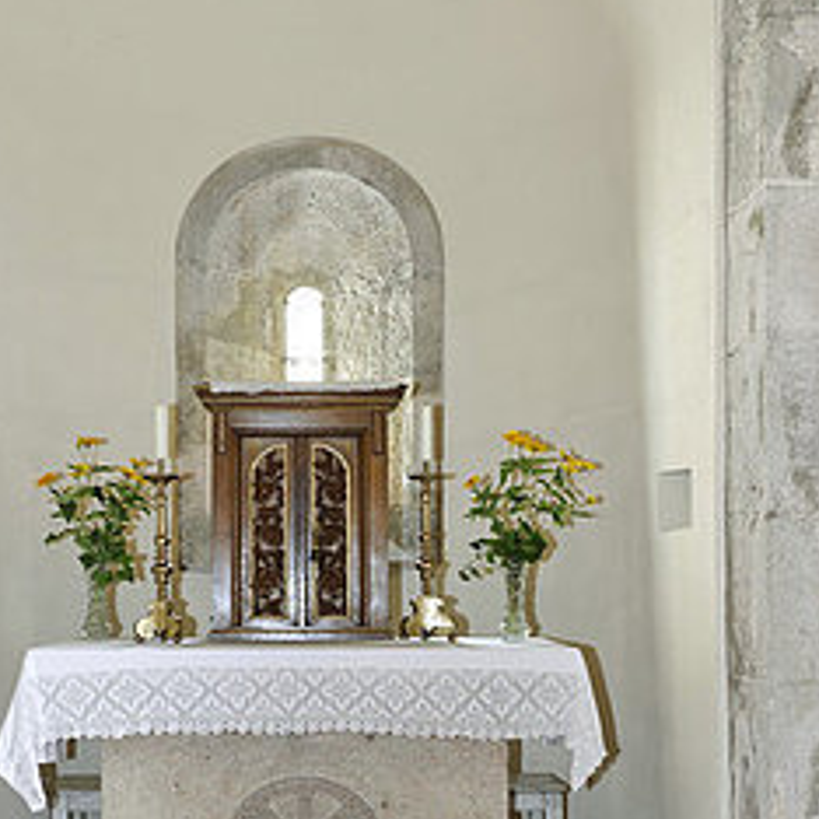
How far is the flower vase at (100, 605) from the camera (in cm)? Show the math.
Edges: (107, 580), (101, 640)
True size: about 18.5 cm
Size in the image = sqrt((107 - 101)^2 + (640 - 580)^2) = 60 px
Focal length: about 2400 px
Depth = focal length * true size / size in the image = 2400 * 18.5 / 60 = 740.0 cm
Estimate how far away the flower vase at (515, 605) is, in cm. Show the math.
Edges: (514, 563), (517, 639)
True size: about 23.0 cm
Size in the image = sqrt((517 - 514)^2 + (639 - 563)^2) = 76 px
Depth = focal length * true size / size in the image = 2400 * 23.0 / 76 = 726.3 cm
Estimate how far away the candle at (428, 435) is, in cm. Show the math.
Edges: (430, 400), (429, 470)
True size: about 21.3 cm
Size in the image = sqrt((430 - 429)^2 + (470 - 400)^2) = 70 px
Depth = focal length * true size / size in the image = 2400 * 21.3 / 70 = 730.3 cm
